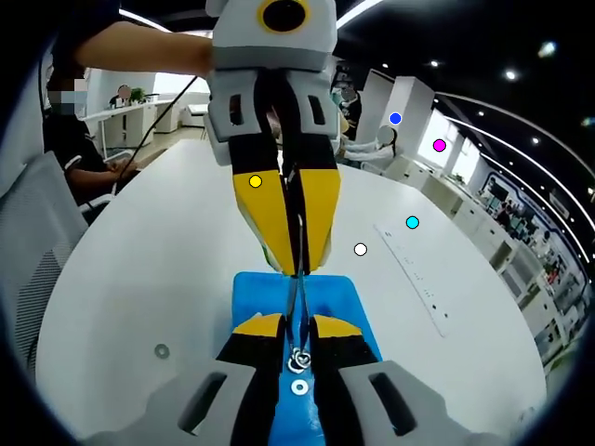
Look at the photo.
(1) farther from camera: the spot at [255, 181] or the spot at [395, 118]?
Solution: spot at [395, 118]
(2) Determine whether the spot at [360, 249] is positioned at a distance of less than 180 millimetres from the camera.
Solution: no
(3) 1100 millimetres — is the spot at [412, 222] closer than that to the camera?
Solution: yes
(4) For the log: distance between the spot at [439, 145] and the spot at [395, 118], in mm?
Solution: 1701
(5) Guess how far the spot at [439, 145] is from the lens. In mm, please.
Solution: 3854
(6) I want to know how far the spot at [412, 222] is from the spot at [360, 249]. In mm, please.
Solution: 310
